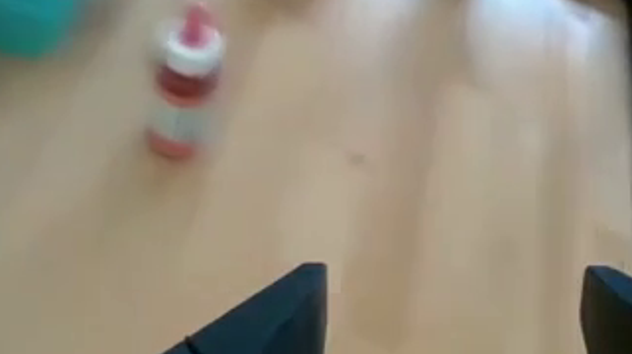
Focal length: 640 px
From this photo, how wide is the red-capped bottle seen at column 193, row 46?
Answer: Roughly 0.031 m.
